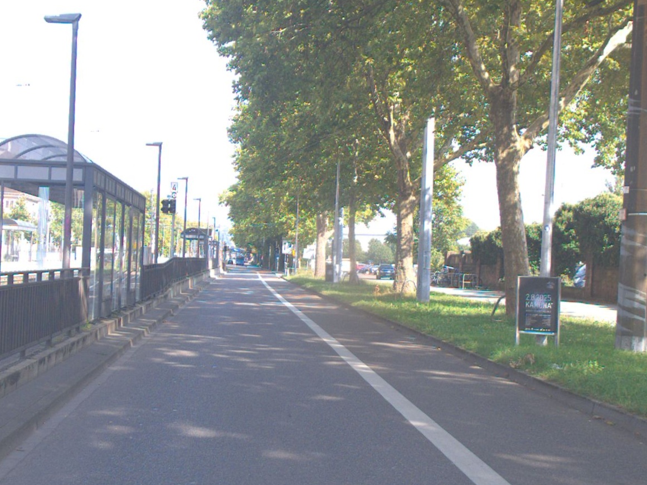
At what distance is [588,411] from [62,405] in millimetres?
5426

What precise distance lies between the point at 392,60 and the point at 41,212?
70.7 feet

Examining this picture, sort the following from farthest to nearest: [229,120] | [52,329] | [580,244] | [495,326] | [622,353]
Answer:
[229,120] → [580,244] → [495,326] → [622,353] → [52,329]

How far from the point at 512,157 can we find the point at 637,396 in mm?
14011

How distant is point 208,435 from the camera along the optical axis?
7716 millimetres

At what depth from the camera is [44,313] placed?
1087 cm

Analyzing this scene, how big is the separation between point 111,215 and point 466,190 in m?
36.9

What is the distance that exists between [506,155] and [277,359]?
11463mm

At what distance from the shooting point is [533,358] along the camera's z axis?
41.0ft

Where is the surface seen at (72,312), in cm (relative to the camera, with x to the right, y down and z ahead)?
(-362, 97, 1278)

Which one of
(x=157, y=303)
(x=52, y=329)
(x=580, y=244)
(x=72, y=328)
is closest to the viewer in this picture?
(x=52, y=329)

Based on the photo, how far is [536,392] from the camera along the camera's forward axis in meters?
10.8

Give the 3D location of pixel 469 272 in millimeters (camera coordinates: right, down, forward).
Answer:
(8861, 1751, 55888)

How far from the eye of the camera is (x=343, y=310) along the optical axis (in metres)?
27.3

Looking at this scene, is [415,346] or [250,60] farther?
[250,60]

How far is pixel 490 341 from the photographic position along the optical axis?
15105 millimetres

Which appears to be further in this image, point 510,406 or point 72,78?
point 72,78

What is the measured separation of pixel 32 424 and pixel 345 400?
3561 millimetres

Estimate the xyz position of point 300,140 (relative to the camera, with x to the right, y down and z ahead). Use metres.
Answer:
(-1.16, -4.83, 44.55)

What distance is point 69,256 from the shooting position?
1338cm

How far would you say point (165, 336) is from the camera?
56.3 feet

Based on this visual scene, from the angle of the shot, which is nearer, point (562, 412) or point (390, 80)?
point (562, 412)

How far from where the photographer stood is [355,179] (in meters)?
54.2
